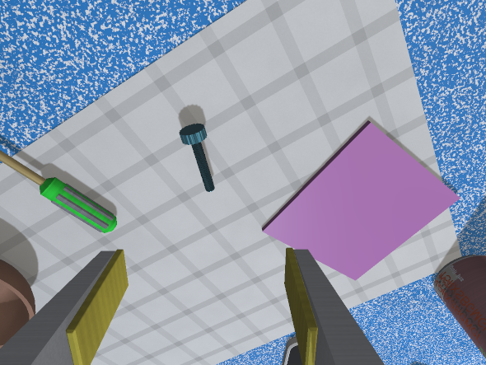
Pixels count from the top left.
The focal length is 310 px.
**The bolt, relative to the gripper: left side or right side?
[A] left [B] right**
[A]

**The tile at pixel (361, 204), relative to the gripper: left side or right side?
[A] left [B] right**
[B]

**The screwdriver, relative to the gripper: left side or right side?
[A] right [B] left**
[B]

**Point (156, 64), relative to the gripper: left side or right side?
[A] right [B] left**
[B]

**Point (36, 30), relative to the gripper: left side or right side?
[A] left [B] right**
[A]

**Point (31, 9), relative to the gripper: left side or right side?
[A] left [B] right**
[A]

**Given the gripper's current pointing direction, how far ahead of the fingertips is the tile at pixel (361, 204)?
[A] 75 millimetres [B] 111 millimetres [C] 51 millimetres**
[B]

